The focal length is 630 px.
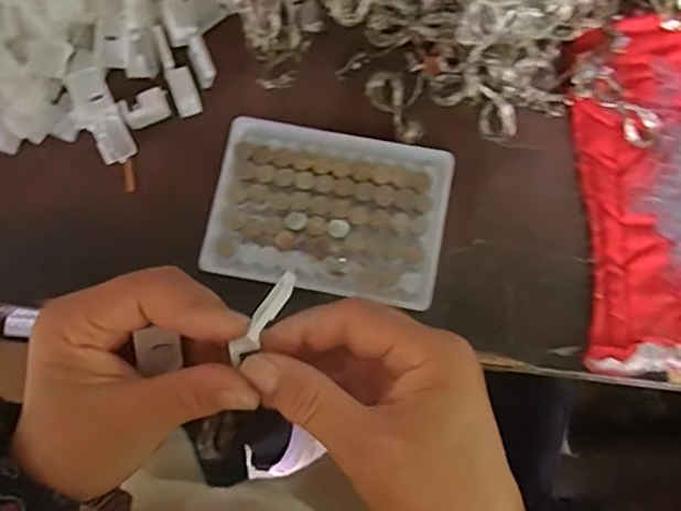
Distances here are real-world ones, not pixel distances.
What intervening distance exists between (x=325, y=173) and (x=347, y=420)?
167mm

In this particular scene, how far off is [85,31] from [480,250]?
27.1 cm

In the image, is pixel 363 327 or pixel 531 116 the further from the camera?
pixel 531 116

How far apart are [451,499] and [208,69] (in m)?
0.274

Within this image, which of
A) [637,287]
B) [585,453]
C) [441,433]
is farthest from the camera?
[585,453]

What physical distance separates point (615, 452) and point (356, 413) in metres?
0.885

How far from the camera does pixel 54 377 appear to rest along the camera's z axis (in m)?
0.253

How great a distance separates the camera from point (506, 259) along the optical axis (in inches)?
14.47

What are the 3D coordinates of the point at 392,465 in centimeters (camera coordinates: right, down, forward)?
(1.9, 7.6, 22.8)

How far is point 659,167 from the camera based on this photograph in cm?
36.3

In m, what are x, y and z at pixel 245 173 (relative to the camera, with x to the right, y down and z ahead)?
(-0.055, -0.047, 0.361)

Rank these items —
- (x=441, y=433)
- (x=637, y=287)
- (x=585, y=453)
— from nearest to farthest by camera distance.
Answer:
(x=441, y=433) < (x=637, y=287) < (x=585, y=453)

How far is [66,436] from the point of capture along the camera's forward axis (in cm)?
25.6

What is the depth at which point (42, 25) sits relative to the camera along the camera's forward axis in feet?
1.167

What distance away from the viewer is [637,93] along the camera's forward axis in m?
0.376

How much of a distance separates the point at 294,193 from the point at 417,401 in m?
0.160

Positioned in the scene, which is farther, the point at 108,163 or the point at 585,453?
the point at 585,453

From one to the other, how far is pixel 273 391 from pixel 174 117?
213mm

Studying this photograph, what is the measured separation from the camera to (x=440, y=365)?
240 mm

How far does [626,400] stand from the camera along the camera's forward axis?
0.995m

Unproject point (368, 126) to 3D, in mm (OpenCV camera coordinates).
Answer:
(18, -81, 395)

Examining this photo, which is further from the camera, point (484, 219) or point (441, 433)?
point (484, 219)

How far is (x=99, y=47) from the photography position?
1.219ft
